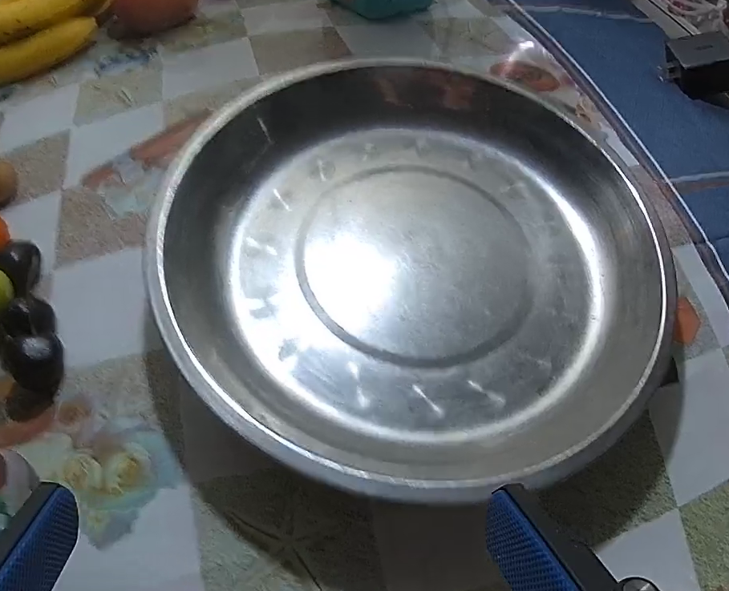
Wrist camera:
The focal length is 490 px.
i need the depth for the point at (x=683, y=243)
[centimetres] 24.5
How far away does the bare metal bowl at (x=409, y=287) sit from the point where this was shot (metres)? 0.222
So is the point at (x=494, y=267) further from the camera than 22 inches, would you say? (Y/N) N.
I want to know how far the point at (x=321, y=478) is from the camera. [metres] 0.145
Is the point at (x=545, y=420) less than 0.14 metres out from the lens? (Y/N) N.
